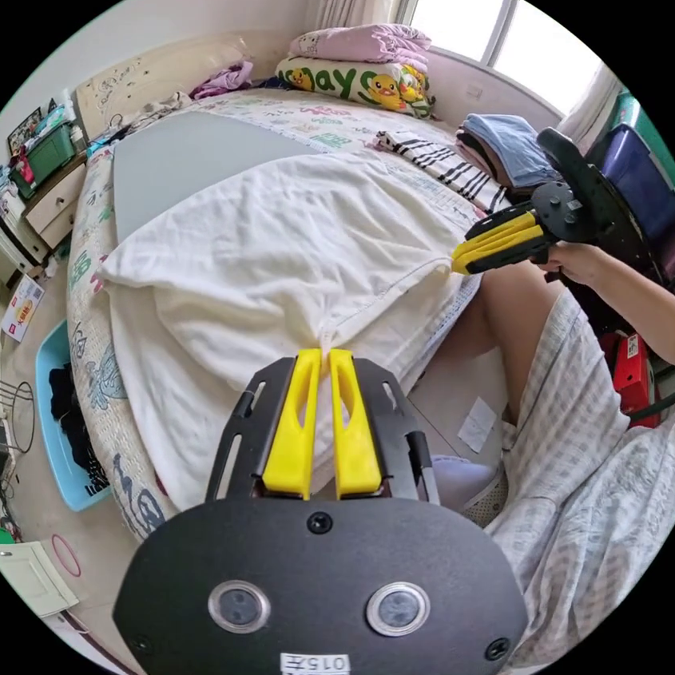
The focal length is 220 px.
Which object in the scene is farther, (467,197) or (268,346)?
(467,197)

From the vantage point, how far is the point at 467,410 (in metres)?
0.765

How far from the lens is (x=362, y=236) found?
10.12 inches

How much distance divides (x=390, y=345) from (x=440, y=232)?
202 millimetres

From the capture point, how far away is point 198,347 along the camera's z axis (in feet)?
0.577

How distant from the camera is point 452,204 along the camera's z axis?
1.370 feet

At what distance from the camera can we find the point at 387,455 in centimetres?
6.6

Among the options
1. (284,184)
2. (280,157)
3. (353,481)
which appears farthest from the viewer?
(280,157)

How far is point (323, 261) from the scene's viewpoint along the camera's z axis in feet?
0.719

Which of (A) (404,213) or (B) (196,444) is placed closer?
(B) (196,444)

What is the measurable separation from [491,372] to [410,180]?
82.2cm

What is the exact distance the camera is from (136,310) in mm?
196

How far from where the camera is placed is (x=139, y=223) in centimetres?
25.8

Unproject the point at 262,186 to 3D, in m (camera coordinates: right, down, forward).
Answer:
(-0.100, -0.209, 0.258)

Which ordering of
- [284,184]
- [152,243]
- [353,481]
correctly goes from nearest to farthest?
[353,481], [152,243], [284,184]

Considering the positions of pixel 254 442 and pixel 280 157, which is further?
pixel 280 157

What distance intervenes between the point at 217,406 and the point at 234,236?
178 millimetres

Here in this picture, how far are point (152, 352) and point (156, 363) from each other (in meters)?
0.014

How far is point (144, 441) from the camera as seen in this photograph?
14.6 centimetres

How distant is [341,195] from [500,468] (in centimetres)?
49.1

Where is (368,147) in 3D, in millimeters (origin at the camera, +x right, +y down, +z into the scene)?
(92, -518, 483)

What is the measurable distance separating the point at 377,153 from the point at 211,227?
1.626 ft

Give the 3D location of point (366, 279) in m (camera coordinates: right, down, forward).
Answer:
(0.031, -0.061, 0.234)
